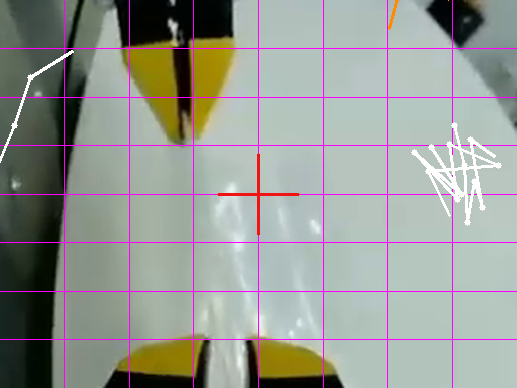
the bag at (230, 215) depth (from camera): 27.2 centimeters.
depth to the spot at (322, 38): 53.4 centimeters.
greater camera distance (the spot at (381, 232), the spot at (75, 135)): The spot at (381, 232).
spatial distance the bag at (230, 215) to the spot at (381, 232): 16.4 centimeters.
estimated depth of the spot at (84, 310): 18.5 centimeters.
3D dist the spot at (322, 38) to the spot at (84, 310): 51.4 centimeters.
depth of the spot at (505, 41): 202.1 centimeters.
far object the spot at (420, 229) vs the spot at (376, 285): The spot at (420, 229).
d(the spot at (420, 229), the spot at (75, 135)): 36.1 centimeters.
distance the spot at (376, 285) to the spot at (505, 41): 270.1 centimeters.
